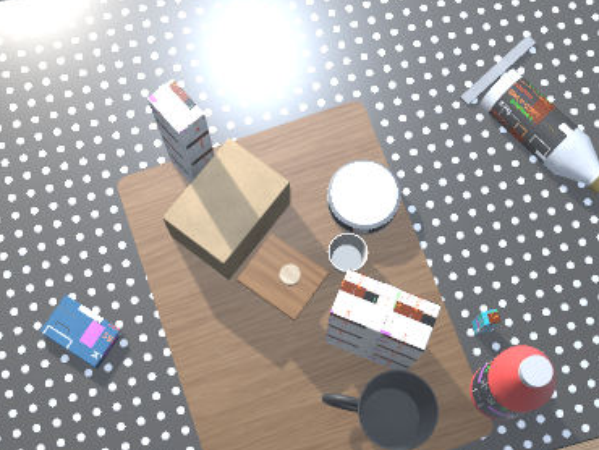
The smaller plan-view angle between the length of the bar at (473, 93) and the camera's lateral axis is 43 degrees.
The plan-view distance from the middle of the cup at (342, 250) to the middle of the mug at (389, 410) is 0.189 m.
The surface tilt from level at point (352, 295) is 0 degrees.
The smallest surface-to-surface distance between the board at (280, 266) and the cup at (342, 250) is 0.008 m.
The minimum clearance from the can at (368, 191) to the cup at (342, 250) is 0.009 m.
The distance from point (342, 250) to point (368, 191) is 0.075 m.
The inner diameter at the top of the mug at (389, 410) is 0.080 m.
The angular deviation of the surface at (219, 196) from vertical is 90 degrees.
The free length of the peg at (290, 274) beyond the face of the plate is 0.010 m.
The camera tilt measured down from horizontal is 74 degrees.
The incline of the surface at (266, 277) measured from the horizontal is 0 degrees.
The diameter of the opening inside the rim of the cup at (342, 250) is 0.043 m.
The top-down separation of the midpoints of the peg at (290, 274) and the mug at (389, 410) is 0.197 m.
